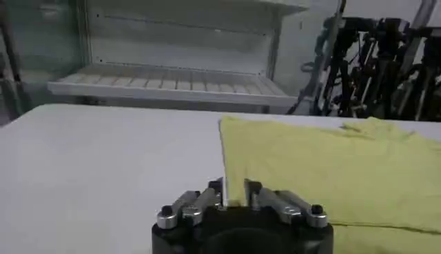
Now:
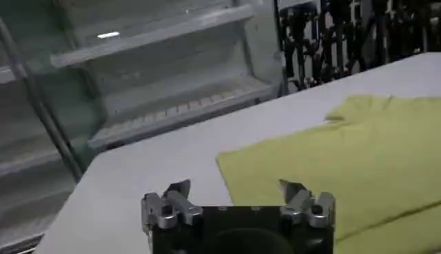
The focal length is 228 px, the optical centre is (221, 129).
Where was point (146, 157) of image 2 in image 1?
[114, 135]
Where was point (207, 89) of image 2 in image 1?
[216, 74]
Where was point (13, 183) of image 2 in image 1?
out of view
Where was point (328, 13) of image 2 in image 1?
[377, 42]
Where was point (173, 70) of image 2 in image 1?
[186, 39]
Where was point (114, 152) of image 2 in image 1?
[71, 109]
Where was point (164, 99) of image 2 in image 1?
[163, 67]
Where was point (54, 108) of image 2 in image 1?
[11, 19]
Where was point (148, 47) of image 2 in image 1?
out of view
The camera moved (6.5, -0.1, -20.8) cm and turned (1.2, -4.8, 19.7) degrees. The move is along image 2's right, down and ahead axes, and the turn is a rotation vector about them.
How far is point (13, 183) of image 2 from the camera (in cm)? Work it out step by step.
Same point in image 1: out of view, so can't triangulate
Estimated depth ≈ 132.8 cm
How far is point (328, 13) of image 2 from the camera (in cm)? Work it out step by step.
Same point in image 1: (377, 42)
Lens distortion: small
Corrected for the turn = (377, 42) rotated by (-1.2, 4.8, -19.7) degrees = (364, -10)
Parallax in x = 364 - 328 = 36 px
Pixels from centre = 364 - 221 = 143 px
Depth = (focal length * move right - pixels from centre * move ahead) / parallax = (228 * 6.5 - 143 * (-20.8)) / 36 = (1482 - (-2974.4)) / 36 = 4456.4 / 36 = 123.8 cm
